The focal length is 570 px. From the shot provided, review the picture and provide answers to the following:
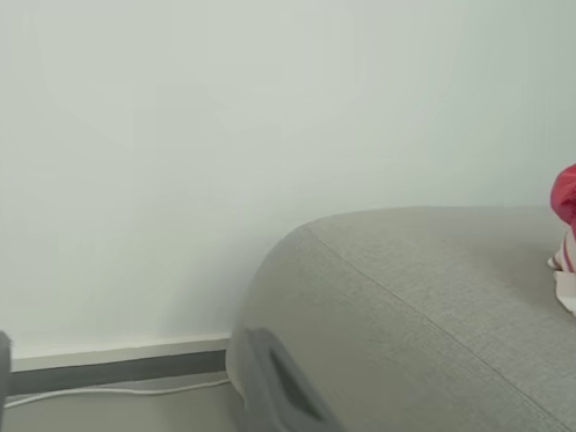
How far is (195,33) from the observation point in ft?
2.24

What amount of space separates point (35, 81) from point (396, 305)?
1.444 ft

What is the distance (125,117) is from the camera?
0.68 m

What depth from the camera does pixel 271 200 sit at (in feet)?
2.81

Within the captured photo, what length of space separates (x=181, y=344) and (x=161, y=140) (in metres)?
0.34

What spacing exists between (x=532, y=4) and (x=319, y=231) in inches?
19.04

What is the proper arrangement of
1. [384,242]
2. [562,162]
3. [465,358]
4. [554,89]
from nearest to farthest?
1. [465,358]
2. [384,242]
3. [554,89]
4. [562,162]

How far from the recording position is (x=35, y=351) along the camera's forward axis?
0.75 meters

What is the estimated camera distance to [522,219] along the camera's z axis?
762 millimetres

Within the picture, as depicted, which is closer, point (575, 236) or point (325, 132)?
point (575, 236)

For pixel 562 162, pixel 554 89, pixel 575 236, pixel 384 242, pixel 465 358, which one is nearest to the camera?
pixel 465 358

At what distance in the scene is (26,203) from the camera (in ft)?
2.14

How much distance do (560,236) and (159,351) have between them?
1.767 feet

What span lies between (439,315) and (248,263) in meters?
0.39

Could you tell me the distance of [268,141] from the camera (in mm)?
805

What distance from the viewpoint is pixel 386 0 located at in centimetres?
80.1

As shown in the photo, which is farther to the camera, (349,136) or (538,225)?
(349,136)

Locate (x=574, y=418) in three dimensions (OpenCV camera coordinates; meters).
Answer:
(0.201, 0.146, 0.443)

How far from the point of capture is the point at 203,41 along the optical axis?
69.1cm

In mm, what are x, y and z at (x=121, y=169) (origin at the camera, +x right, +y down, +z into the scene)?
(-204, -61, 703)

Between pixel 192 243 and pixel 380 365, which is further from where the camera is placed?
pixel 192 243

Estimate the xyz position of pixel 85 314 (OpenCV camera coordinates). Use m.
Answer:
(-0.282, 0.137, 0.769)

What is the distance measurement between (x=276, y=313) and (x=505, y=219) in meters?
0.29
